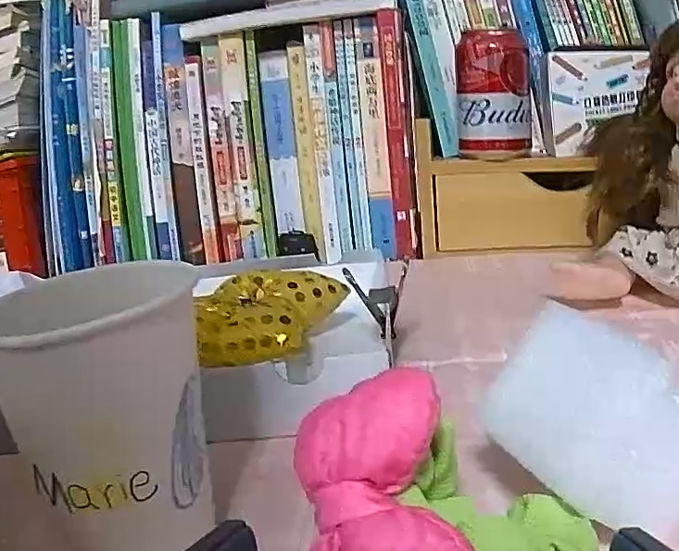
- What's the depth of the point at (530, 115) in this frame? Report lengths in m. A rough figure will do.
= 0.59
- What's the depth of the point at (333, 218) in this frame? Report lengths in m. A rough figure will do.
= 0.66
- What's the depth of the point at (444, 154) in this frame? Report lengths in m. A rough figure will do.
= 0.64
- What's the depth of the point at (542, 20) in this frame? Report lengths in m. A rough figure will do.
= 0.62
